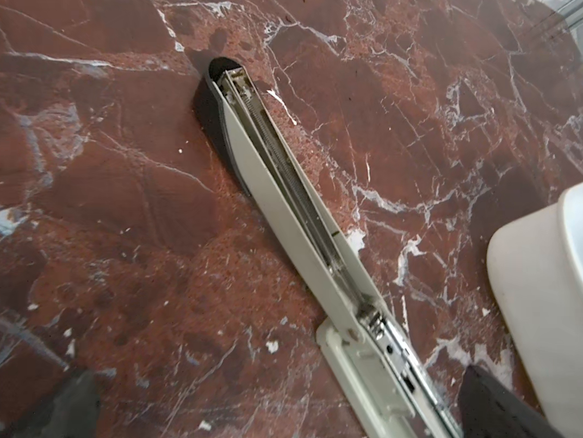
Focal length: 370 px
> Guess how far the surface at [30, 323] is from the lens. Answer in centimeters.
Roughly 13.5 centimeters.
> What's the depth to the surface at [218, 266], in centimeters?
Looks like 17.8 centimeters.
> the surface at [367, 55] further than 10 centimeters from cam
Yes.
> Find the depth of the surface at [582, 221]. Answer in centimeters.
It's 31.3 centimeters away.
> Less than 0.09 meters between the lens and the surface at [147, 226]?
No.
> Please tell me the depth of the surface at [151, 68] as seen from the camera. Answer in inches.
Roughly 7.4 inches from the viewpoint.
